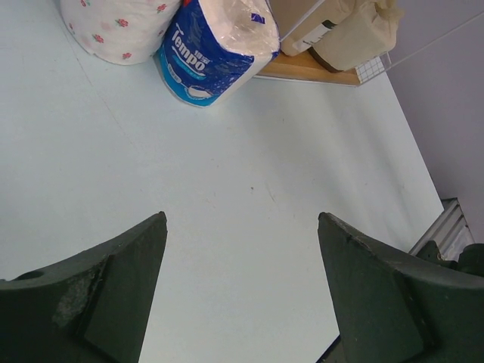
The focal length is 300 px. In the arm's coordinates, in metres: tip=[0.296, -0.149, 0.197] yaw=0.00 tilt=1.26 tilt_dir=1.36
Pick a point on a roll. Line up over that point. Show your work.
Roll: pixel (122, 32)
Spot straight below the gripper: (142, 249)
Gap right in the image ~ -0.055 m
Gap up in the image ~ 0.201 m
Image right, in the arm's axes = (cos(yaw), sin(yaw)) = (cos(0.00), sin(0.00)) = (1.000, 0.000)
Image up, in the arm's axes = (-sin(yaw), cos(yaw)) = (0.000, 1.000)
Move = gap right * image right + gap up * image up = -0.055 * (1.000, 0.000) + 0.201 * (0.000, 1.000) = (-0.055, 0.201) m
Target = tip + move = (0.296, -0.149) + (-0.055, 0.201) = (0.241, 0.052) m
Distance to move = sqrt((-0.055)**2 + 0.201**2) = 0.208 m
Lined up before the move (within 0.02 m)? 0.208 >= 0.02, so no
